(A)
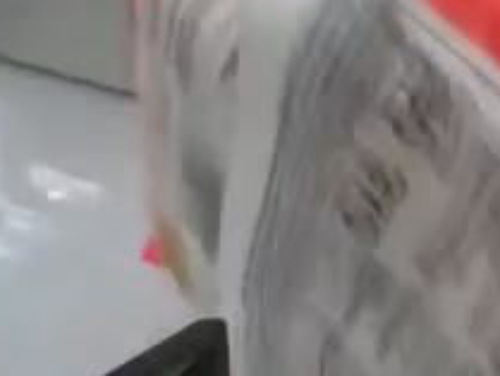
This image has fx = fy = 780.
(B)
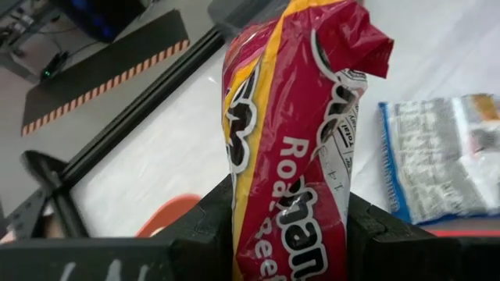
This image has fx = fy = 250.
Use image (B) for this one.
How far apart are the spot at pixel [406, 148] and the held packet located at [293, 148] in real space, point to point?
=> roughly 22.5 cm
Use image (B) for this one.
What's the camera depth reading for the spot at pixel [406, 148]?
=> roughly 23.6 cm
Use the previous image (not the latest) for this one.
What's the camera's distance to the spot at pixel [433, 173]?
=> roughly 8.4 cm
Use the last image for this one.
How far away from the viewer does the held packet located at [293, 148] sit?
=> roughly 5.7 cm
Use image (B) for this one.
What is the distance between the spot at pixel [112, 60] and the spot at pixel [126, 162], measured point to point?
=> roughly 181.0 cm
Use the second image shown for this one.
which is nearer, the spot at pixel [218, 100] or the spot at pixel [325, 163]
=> the spot at pixel [325, 163]
